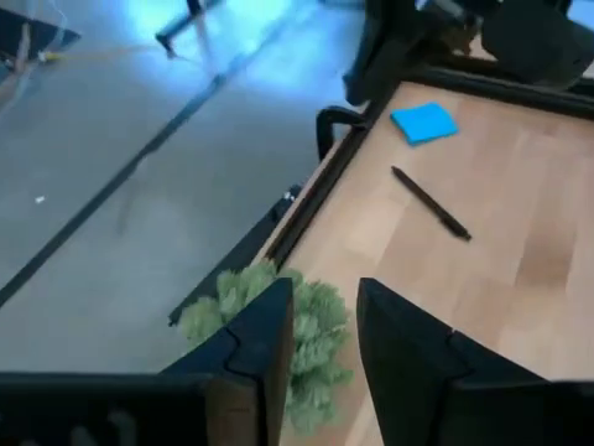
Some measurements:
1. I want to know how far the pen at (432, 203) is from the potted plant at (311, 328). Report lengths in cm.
~28.4 centimeters
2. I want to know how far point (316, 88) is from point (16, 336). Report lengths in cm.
~163.6 centimeters
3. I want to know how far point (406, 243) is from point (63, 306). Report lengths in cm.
~137.1 centimeters
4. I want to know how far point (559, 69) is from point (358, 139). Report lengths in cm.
~38.8 centimeters
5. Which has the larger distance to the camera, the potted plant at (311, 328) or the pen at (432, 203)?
The pen
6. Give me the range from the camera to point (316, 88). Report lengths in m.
~1.996 meters
